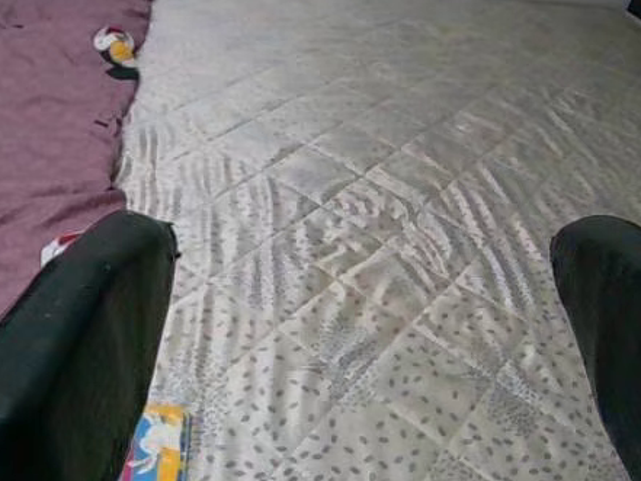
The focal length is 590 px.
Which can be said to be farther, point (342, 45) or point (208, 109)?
point (342, 45)

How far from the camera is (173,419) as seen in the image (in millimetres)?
478

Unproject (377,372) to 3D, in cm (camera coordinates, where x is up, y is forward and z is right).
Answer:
(-12.0, 55.1, 5.2)

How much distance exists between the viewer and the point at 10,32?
0.842 m

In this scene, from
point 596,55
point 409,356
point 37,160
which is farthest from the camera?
point 596,55

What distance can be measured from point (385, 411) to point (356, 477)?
6.5cm

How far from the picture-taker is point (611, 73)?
117.0 centimetres

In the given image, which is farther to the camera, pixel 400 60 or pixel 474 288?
pixel 400 60

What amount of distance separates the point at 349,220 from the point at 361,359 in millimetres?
198

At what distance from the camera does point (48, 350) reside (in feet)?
0.203

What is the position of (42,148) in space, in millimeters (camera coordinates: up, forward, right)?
(105, 675, -317)

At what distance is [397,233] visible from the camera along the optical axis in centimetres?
70.1

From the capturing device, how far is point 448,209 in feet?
2.461

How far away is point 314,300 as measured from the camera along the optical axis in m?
0.605

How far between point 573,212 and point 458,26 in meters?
0.604

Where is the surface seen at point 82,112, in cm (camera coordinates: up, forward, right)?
(16.2, 74.6, -30.2)

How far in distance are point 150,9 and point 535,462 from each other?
915 mm

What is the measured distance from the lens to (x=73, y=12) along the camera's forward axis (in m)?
0.914

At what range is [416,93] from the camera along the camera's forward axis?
3.181ft

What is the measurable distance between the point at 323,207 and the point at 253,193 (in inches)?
3.34

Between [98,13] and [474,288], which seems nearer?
[474,288]

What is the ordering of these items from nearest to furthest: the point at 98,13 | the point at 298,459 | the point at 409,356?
the point at 298,459, the point at 409,356, the point at 98,13

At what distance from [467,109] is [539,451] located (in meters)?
0.587
